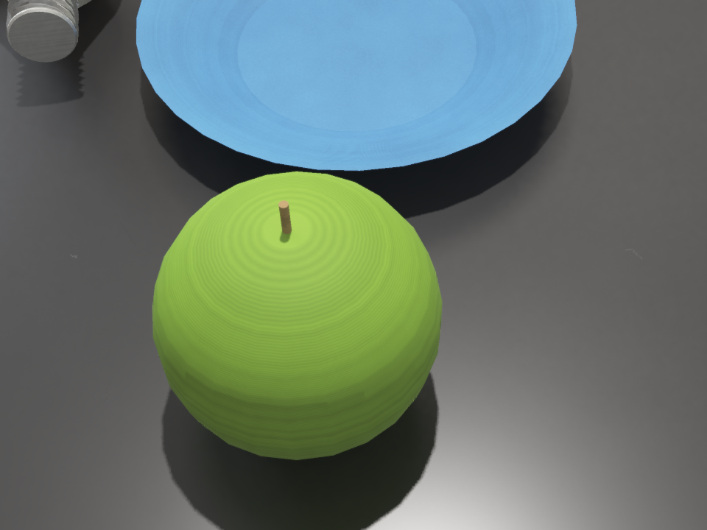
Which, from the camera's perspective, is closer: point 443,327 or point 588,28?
point 443,327

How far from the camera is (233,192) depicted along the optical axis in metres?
0.293

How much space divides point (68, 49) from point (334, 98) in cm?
10.1

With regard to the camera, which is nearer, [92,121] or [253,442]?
[253,442]

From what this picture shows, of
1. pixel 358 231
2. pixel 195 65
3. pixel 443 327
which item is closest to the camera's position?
pixel 358 231

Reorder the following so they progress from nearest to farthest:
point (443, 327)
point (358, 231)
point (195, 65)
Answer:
point (358, 231) < point (443, 327) < point (195, 65)

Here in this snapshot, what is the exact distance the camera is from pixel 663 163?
386 mm

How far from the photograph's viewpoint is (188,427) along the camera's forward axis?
32.7 cm

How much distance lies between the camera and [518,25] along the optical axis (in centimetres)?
41.6

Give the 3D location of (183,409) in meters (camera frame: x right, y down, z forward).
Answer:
(-0.052, 0.044, 0.331)

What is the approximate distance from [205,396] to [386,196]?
12.8 centimetres

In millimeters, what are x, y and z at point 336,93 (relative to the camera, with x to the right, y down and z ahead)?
(-6, -65, 408)

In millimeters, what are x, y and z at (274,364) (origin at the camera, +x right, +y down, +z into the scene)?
(-20, 25, 267)

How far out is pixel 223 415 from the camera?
279 millimetres

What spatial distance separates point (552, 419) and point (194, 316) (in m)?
0.117

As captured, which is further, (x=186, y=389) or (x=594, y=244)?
(x=594, y=244)

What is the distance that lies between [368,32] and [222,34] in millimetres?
58

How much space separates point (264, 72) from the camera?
0.416 metres

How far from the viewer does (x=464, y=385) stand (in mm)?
333

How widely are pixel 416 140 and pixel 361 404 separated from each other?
131 mm

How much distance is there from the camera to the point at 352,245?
275 millimetres

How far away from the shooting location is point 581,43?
426 mm

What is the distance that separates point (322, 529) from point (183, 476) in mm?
45
